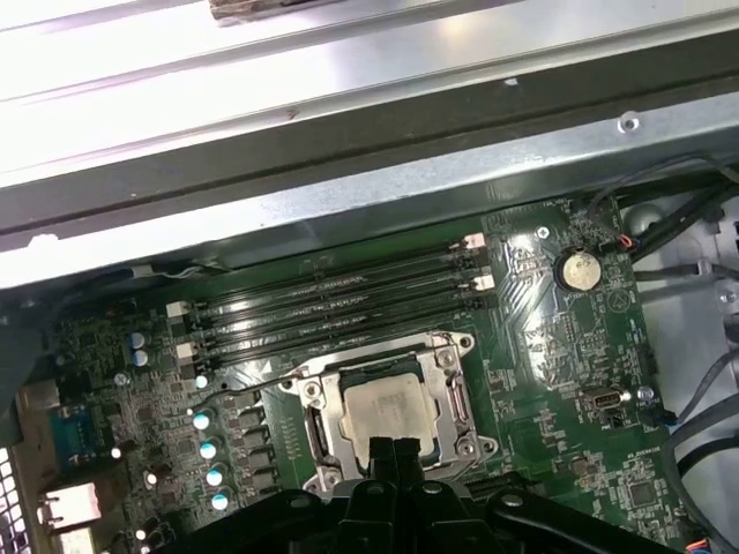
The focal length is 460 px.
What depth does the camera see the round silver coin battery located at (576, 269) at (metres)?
Along the camera's viewing axis, the round silver coin battery located at (576, 269) is 0.233 m out.
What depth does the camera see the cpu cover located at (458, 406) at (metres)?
Along the camera's viewing axis, the cpu cover located at (458, 406) is 0.231 m out.
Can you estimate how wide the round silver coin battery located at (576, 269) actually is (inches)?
Measured across, the round silver coin battery located at (576, 269) comes to 0.9 in.
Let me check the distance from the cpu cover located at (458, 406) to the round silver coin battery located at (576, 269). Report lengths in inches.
Between the cpu cover located at (458, 406) and the round silver coin battery located at (576, 269), the distance is 3.6 in.
